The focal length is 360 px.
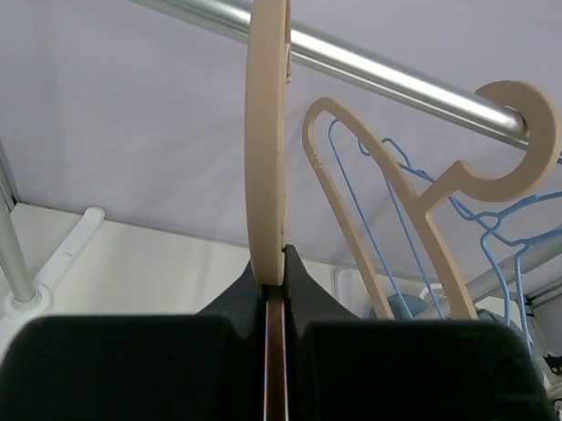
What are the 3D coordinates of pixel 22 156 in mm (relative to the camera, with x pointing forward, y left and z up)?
(541, 396, 83)

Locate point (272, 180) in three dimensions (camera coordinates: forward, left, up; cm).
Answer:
(7.5, 0.2, 0.6)

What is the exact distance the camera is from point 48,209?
2.065 feet

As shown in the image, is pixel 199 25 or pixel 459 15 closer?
pixel 199 25

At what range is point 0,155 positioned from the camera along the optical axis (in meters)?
0.539

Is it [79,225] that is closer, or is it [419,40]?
[419,40]

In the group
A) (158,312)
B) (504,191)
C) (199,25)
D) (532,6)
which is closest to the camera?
(199,25)

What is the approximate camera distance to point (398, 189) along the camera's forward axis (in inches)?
11.96

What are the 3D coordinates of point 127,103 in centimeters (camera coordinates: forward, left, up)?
(46.6, 20.2, 14.1)

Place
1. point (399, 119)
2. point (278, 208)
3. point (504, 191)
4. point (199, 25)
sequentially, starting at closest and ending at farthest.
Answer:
point (278, 208) → point (199, 25) → point (504, 191) → point (399, 119)

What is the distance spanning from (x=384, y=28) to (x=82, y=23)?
1.086 ft

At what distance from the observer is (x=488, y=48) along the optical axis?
410mm

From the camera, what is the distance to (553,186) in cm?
59.2

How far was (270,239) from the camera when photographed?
0.083 m

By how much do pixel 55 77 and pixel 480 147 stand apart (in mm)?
585

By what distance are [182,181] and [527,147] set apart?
19.03 inches

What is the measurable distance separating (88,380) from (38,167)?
647 millimetres

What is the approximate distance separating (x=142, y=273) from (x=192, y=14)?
1.716ft

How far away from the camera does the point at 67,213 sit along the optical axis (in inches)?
24.96

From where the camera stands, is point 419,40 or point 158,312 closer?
point 419,40

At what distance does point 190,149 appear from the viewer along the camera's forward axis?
1.735 ft

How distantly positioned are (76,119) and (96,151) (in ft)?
0.194

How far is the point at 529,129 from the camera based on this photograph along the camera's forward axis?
0.210 metres
